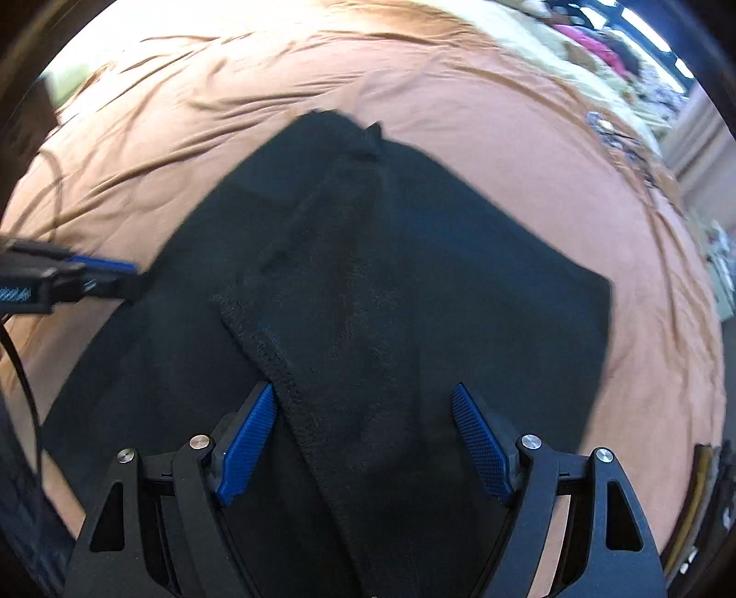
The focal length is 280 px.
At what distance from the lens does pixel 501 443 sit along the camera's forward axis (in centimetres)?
7.3

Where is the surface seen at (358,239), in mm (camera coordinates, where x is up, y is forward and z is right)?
(40, 156, -4)

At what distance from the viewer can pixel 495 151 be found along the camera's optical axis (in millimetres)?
243

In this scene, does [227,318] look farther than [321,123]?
No

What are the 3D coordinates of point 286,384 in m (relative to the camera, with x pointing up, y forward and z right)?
(-0.030, 0.119, -0.034)

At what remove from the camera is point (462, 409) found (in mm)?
105

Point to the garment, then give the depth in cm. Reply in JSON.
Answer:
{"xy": [391, 285], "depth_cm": 14.6}

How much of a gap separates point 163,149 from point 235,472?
27.6 centimetres

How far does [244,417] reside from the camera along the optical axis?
86 mm

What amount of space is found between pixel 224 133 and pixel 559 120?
0.492m

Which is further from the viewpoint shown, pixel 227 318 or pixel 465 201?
pixel 465 201

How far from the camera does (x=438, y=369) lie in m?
0.134

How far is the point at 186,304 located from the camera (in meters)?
0.135

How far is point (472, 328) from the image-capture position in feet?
0.479

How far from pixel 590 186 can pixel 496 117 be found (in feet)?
0.479

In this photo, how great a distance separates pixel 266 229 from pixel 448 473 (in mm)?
158

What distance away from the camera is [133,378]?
0.380ft

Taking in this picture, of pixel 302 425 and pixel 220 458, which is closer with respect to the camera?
pixel 220 458
